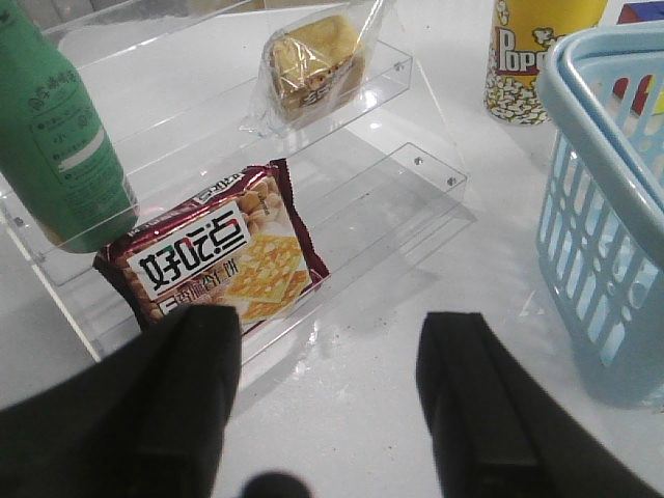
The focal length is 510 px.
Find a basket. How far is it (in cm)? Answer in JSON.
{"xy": [600, 232], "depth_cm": 31.9}
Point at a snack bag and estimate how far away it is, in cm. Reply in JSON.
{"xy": [314, 61], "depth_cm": 37.8}
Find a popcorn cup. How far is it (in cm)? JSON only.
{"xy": [529, 26], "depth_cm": 49.4}
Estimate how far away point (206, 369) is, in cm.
9.1
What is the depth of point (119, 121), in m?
0.632
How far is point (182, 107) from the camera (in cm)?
64.9
